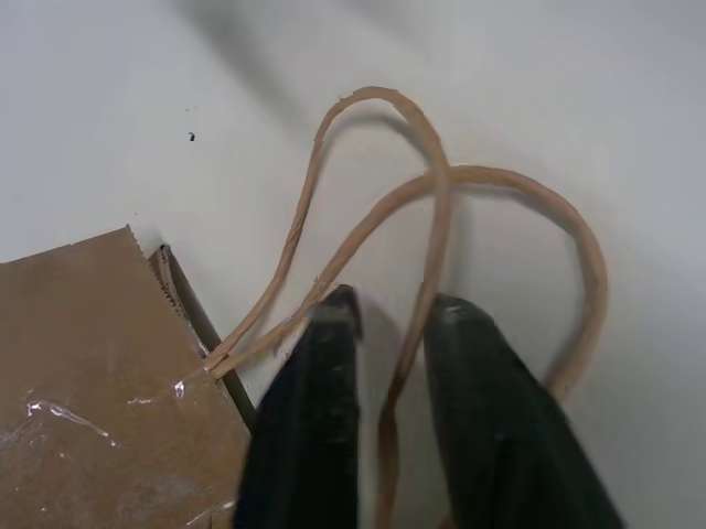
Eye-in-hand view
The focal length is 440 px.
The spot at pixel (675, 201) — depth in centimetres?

Approx. 7.9 cm.

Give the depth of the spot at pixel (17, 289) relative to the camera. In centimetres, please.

Approx. 13.9 cm.

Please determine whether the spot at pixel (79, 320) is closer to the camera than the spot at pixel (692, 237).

No.

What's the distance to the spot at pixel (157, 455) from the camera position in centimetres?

Approx. 12.3 cm.

